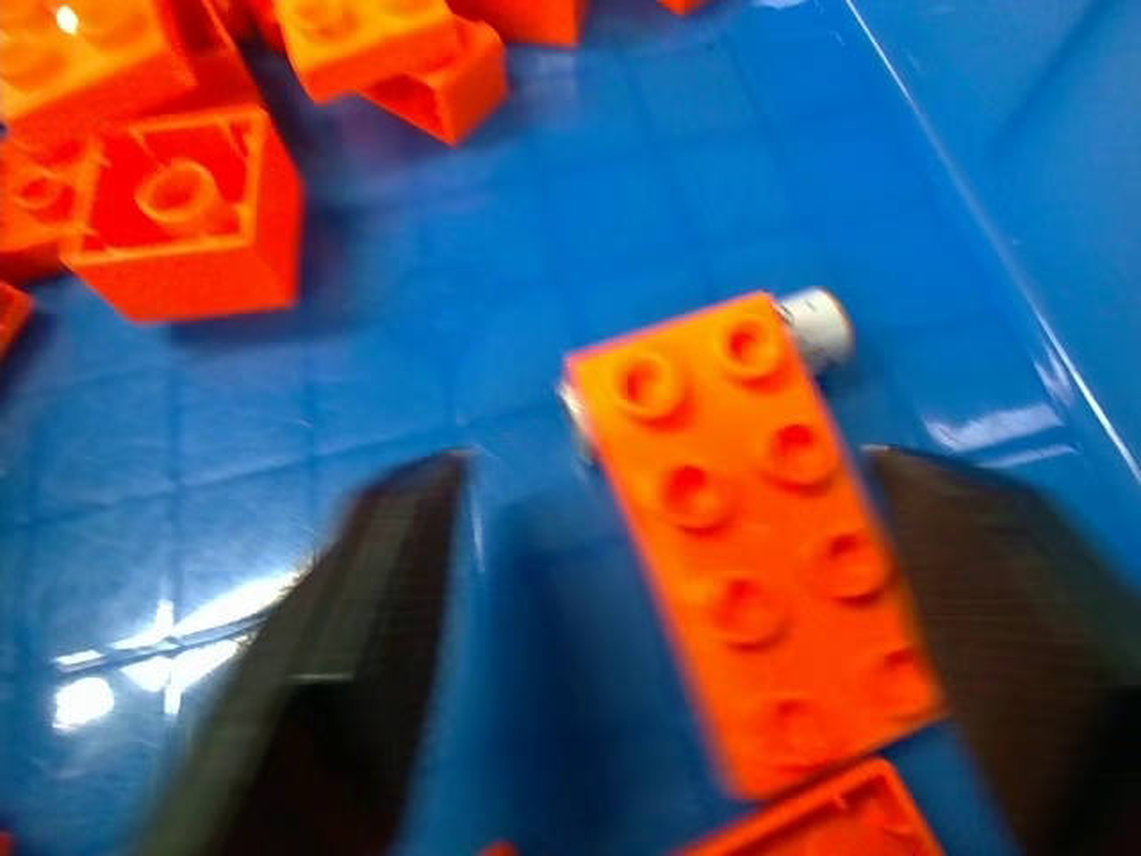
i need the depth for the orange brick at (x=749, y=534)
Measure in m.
0.093
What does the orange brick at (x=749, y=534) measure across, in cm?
3.1
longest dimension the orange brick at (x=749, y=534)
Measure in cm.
6.2
